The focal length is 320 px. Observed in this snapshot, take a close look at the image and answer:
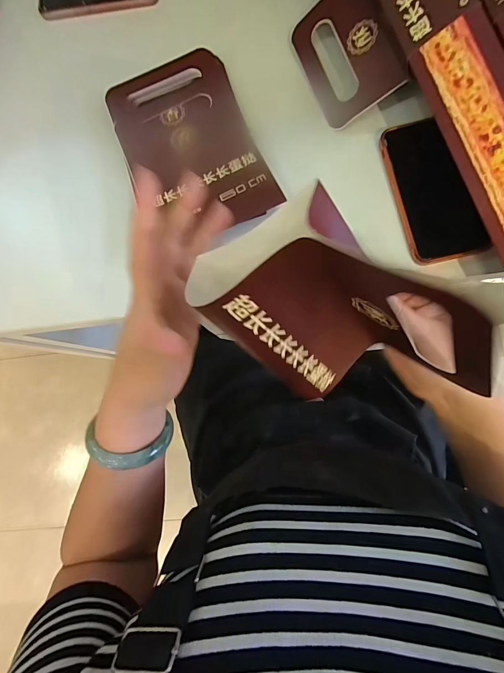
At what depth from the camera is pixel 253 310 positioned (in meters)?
0.175

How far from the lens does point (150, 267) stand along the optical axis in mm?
210

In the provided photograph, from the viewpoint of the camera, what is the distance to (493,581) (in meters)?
0.187

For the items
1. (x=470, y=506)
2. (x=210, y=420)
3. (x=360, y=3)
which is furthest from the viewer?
(x=210, y=420)

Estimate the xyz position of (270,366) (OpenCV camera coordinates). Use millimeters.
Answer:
(13, 22, 237)

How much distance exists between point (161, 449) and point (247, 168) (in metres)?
0.299

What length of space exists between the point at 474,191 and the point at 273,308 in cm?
24.8

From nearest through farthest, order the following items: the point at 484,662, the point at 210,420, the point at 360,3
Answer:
the point at 484,662
the point at 360,3
the point at 210,420

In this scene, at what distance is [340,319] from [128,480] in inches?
9.27

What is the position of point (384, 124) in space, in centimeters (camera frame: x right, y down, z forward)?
(15.2, -24.4, 36.6)

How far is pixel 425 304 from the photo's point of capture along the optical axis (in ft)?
0.771

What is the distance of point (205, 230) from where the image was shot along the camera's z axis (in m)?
0.242

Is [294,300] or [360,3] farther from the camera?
[360,3]

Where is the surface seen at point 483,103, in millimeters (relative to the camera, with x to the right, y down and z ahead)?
(202, -203, 277)

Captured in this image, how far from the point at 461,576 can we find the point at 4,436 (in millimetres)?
1492

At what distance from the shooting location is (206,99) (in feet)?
1.231

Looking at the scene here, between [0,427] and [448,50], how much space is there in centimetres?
157.6

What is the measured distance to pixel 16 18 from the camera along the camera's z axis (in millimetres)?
446

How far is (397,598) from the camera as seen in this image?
19.1 centimetres

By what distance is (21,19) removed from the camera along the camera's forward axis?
0.444 m

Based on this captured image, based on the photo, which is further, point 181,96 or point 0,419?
point 0,419

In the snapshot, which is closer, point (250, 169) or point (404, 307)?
point (404, 307)

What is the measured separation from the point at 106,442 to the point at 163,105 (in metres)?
0.386
